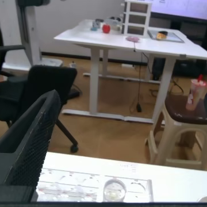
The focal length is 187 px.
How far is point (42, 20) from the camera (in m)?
2.835
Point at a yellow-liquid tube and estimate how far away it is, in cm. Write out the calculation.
Pixel: (114, 188)
Endpoints: (103, 190), (126, 190)
Size in the image = 126 - 103 = 23 px
Physical size ~ 3.5 cm
Depth = focal length * physical size / size in the image = 187 * 3.5 / 23 = 28.5 cm
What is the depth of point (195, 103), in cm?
110.8
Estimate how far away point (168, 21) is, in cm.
262.2
